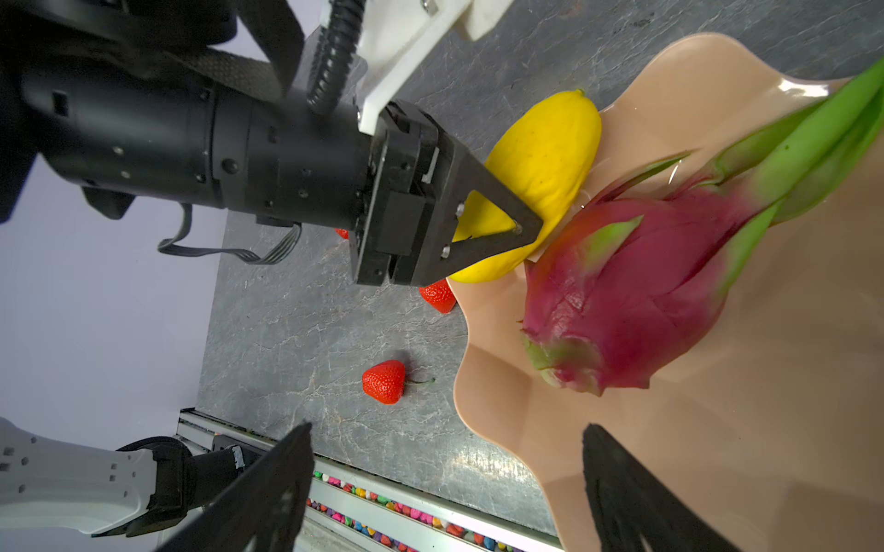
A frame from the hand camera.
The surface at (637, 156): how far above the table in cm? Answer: ~3.3 centimetres
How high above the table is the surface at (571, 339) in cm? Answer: ~8.7 centimetres
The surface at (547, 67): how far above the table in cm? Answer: ~0.0 centimetres
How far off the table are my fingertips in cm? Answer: ~16.2 centimetres
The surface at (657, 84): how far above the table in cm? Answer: ~5.9 centimetres
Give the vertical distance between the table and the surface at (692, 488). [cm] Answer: ~3.3 centimetres
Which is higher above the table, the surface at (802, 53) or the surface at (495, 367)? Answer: the surface at (495, 367)
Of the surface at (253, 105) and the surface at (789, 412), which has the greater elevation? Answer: the surface at (253, 105)
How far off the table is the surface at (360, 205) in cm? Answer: ~16.6 centimetres
